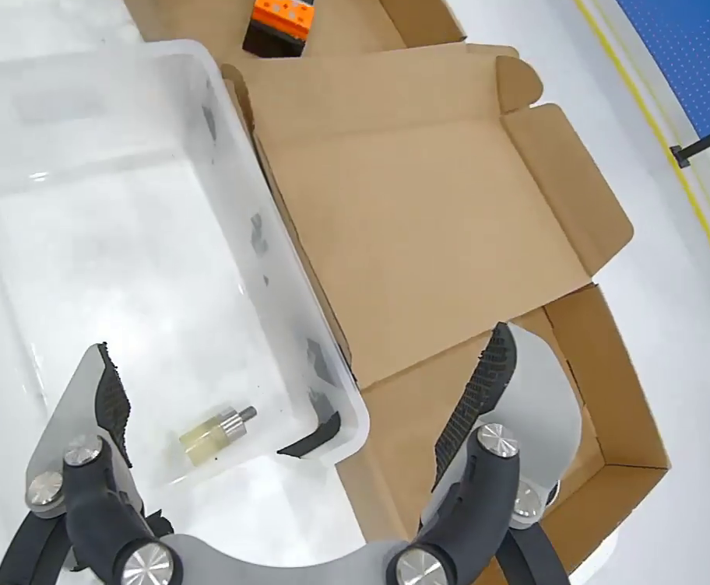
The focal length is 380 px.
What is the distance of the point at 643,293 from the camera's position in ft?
6.230

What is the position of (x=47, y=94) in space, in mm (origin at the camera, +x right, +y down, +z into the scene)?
(-202, -131, 224)

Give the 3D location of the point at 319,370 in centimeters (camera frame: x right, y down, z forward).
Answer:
(-2.9, 5.6, 25.4)

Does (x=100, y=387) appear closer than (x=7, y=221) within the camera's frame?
Yes

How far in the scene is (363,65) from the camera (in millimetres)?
356

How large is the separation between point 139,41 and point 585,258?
0.491 meters

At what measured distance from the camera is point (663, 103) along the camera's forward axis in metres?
2.539

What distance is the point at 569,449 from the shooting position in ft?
0.287

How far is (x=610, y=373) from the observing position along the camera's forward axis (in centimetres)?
43.4

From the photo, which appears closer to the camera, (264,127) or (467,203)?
(264,127)

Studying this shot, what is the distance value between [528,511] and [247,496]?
0.826ft

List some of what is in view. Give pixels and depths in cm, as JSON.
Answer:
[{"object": "metal stud", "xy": [208, 439], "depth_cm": 25.2}]

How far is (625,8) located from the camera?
2.487m

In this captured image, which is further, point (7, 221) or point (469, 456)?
point (7, 221)

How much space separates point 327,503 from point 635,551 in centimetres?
177.9

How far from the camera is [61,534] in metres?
0.066

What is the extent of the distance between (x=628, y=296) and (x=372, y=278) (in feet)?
6.420

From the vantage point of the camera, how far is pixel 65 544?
67 millimetres
